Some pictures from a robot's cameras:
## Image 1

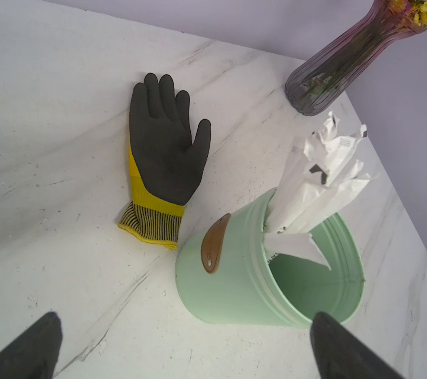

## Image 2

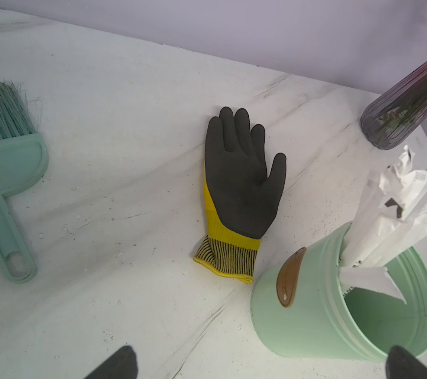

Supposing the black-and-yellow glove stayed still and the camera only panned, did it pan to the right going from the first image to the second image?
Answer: no
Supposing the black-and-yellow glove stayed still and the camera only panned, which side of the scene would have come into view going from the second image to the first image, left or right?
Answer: right
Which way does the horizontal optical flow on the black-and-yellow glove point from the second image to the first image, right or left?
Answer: left
